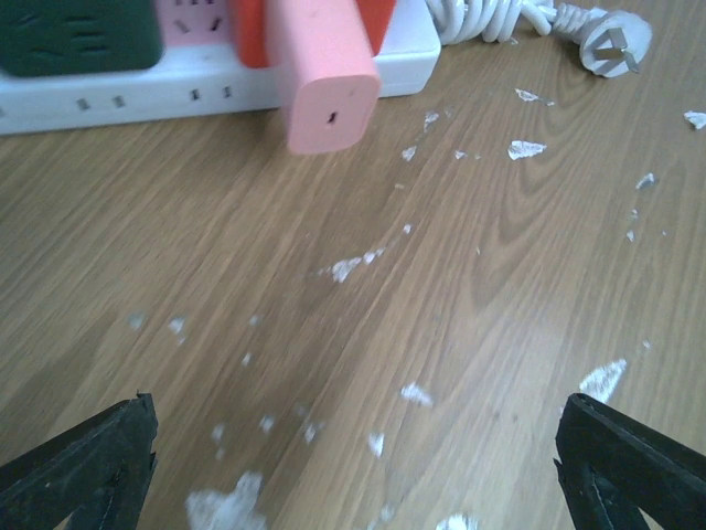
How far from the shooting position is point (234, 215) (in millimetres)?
182

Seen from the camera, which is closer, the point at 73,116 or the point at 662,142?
the point at 73,116

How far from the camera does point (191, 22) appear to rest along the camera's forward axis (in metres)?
0.169

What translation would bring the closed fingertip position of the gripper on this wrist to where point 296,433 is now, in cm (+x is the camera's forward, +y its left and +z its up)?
(6.6, 2.1, -2.7)

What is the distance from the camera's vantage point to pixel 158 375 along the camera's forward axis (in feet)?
0.521

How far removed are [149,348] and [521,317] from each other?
0.155 m

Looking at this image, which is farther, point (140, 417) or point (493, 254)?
point (493, 254)

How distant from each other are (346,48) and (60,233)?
0.426 ft

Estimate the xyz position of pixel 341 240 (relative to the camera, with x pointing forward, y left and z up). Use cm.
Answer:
(18.7, 0.4, 1.3)

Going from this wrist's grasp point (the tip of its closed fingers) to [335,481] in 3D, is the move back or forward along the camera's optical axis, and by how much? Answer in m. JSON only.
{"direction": "forward", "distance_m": 0.064}

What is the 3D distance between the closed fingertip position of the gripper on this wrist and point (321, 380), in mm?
75

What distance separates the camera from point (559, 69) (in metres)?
0.241

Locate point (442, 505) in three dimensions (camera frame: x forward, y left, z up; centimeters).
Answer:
(16.4, -3.5, -9.0)

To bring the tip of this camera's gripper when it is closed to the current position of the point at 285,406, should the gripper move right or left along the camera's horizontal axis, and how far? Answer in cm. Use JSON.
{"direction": "left", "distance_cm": 2.6}

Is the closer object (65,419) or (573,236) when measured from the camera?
(65,419)

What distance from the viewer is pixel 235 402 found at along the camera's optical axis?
16.1cm

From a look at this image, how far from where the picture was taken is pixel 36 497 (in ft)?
0.202

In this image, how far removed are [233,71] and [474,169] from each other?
0.118 meters

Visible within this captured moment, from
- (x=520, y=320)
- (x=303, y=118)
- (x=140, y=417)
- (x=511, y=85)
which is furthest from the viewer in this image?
(x=511, y=85)

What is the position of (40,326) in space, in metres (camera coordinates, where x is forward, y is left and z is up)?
(0.156, 0.114, -0.021)

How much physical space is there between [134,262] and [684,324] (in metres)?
0.251

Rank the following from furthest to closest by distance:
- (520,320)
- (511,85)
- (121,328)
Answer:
1. (511,85)
2. (520,320)
3. (121,328)

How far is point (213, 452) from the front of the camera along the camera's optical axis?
15.5 centimetres

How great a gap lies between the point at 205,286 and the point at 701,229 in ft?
0.821

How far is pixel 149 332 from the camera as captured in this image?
16.3 centimetres

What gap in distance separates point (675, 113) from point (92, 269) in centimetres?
31.3

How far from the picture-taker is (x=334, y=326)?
176 mm
